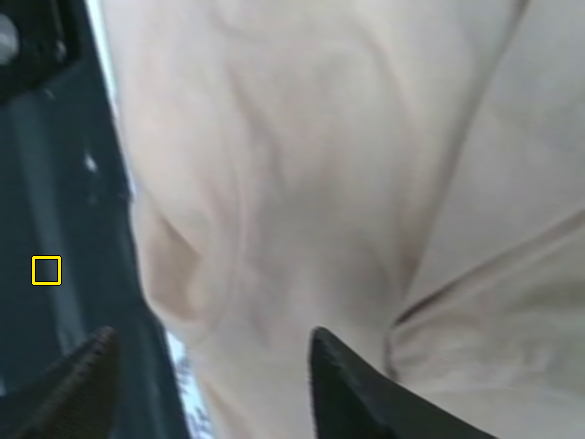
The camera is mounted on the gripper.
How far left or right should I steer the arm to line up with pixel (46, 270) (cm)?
8.1 centimetres to the left
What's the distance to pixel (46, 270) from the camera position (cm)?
29.3 centimetres
